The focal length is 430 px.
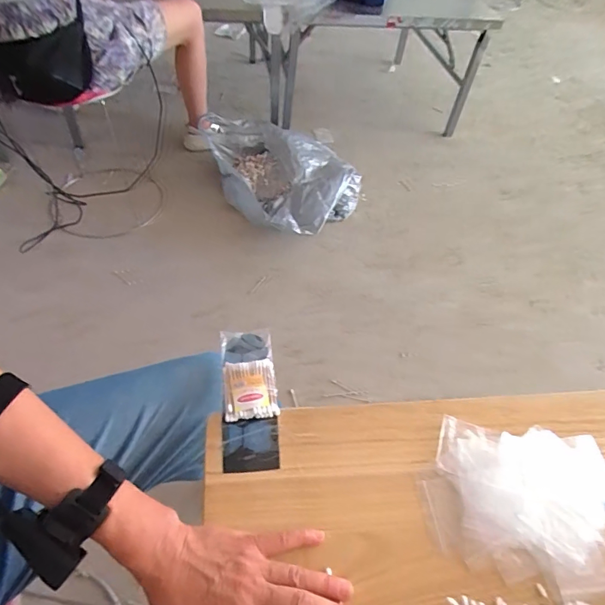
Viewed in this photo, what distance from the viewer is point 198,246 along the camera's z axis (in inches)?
53.18

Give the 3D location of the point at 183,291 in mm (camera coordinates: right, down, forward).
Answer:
(-341, -30, 1223)

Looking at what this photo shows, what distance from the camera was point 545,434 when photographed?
1.576 feet

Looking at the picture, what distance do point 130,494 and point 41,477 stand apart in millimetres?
73

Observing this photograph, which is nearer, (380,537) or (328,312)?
(380,537)

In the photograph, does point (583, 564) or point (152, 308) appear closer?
point (583, 564)

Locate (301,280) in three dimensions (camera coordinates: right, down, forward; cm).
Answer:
(-0.2, -6.7, 128.8)

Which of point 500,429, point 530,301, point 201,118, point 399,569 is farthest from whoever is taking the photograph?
point 201,118

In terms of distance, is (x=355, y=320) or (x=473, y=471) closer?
(x=473, y=471)

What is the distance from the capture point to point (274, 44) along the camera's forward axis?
1.523m

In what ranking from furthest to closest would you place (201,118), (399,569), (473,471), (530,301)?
1. (201,118)
2. (530,301)
3. (473,471)
4. (399,569)

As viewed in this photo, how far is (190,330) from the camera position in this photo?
44.75 inches

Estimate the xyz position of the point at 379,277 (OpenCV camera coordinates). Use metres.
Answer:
(0.239, -0.077, 1.324)

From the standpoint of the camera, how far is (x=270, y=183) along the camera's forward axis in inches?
56.82

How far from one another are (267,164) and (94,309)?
733mm

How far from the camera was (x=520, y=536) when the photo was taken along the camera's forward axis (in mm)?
419

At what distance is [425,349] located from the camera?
115.8cm

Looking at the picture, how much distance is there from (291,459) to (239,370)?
0.121 m

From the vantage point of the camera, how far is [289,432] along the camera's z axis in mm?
475

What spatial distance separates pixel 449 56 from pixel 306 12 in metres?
0.694

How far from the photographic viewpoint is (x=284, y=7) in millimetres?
1341

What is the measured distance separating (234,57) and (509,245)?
5.442ft

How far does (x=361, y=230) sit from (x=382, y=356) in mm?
479
